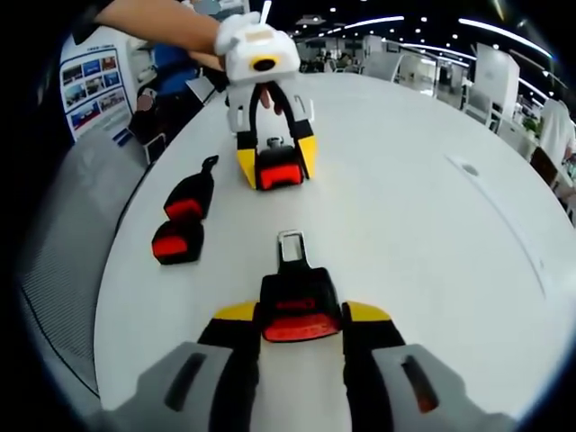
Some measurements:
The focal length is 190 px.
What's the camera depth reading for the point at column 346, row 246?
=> Around 15.7 cm
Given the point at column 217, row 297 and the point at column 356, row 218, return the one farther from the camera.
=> The point at column 356, row 218
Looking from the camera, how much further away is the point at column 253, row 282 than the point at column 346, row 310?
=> Around 4.9 cm
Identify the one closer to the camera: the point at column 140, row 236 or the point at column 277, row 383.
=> The point at column 277, row 383
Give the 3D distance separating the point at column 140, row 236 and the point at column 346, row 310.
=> Around 25.9 cm
